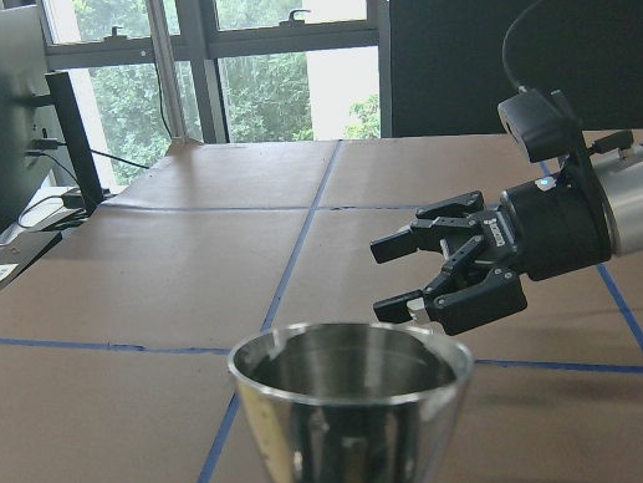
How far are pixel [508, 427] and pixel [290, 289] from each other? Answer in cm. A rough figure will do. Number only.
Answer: 33
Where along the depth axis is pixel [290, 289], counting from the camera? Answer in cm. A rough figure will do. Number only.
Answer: 74
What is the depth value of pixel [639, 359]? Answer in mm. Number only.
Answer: 574
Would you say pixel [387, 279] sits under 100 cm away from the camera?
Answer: Yes.
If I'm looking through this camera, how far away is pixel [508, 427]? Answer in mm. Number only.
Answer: 504
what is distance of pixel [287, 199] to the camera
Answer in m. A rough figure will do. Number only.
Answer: 1.02
